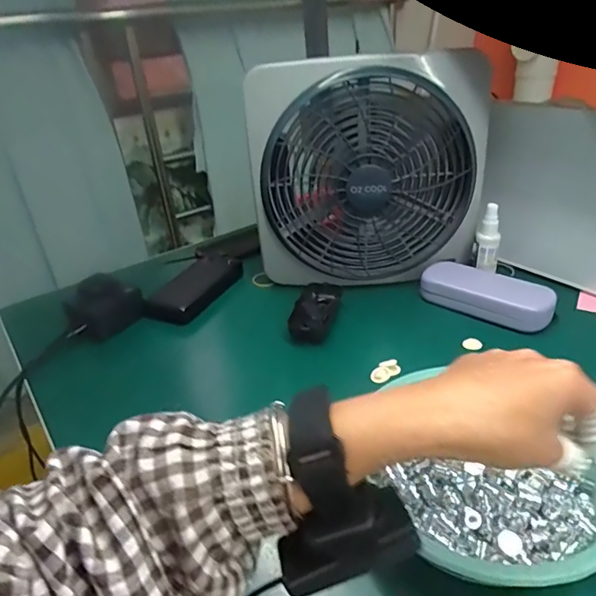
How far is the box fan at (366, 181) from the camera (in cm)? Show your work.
Opposite edges: (249, 159), (486, 159)
Real size: about 31.5 cm
Apparent size = 486 - 249 = 237 px
Focal length: about 480 px
Depth = focal length * real size / apparent size = 480 * 31.5 / 237 = 63.8 cm
